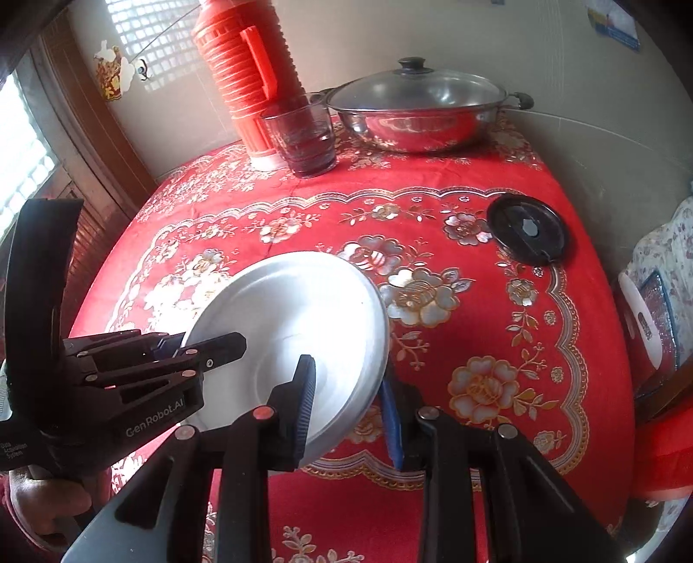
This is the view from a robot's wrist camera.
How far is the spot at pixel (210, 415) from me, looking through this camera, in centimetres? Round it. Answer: 13 centimetres
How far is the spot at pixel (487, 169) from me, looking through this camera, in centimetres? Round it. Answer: 26 centimetres
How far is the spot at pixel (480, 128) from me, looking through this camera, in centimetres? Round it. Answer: 25 centimetres
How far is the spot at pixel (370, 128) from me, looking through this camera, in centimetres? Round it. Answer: 30 centimetres
